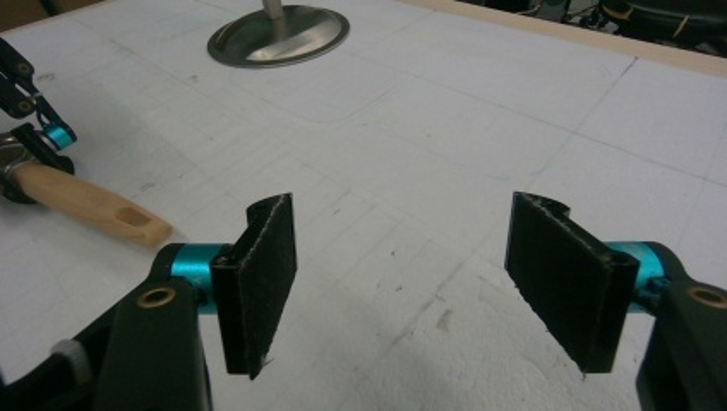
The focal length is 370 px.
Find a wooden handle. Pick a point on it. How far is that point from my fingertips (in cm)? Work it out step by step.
Where the fingertips would meet: pixel (392, 226), depth ~ 11.2 cm
Wooden handle: pixel (62, 192), depth ~ 21.2 cm
Ahead = object depth - fingertip depth = 21.2 - 11.2 = 10.0 cm
Right of the fingertips ~ -18.1 cm
Down from the fingertips ~ -1.4 cm
Straight-line distance = sqrt(ahead**2 + right**2 + down**2) = sqrt(10.0**2 + (-18.1)**2 + (-1.4)**2) = 20.7 cm
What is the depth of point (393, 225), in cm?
20.0
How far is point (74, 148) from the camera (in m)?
0.276
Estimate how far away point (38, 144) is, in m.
0.223
